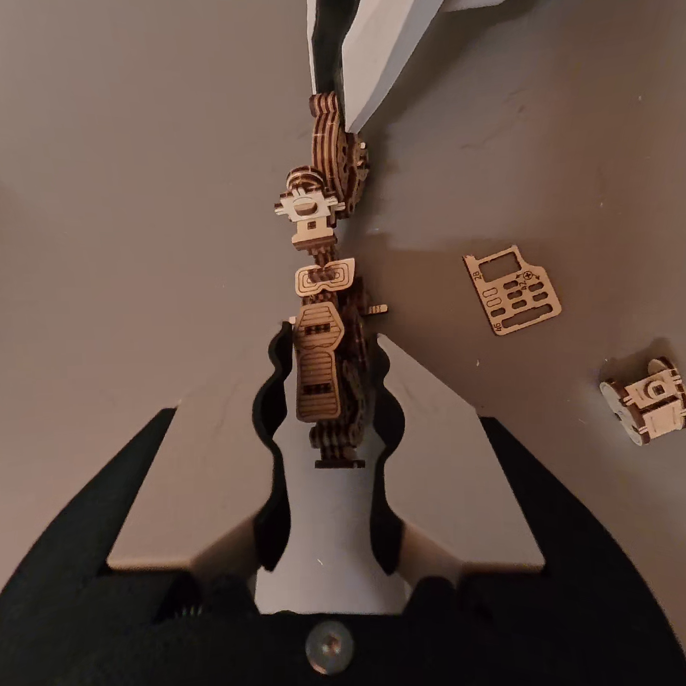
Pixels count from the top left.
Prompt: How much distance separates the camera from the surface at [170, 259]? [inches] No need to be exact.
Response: 8

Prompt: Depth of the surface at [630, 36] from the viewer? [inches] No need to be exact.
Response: 7

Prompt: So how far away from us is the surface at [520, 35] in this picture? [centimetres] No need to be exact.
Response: 19

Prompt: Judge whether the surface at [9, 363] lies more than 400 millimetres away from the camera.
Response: no

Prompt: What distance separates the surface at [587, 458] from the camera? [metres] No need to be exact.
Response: 0.16

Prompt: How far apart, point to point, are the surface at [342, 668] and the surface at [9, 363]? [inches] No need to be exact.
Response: 9

